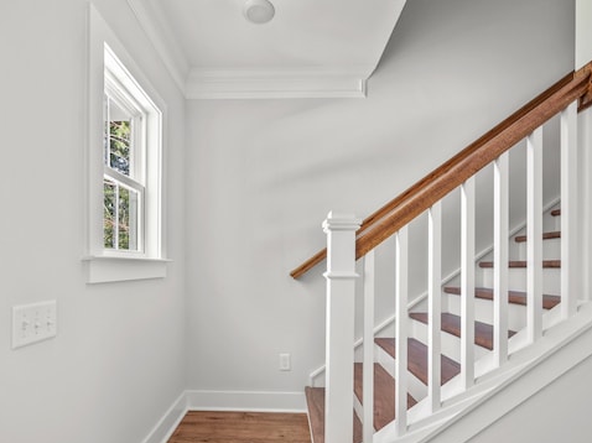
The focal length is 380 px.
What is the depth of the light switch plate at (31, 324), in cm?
105.8
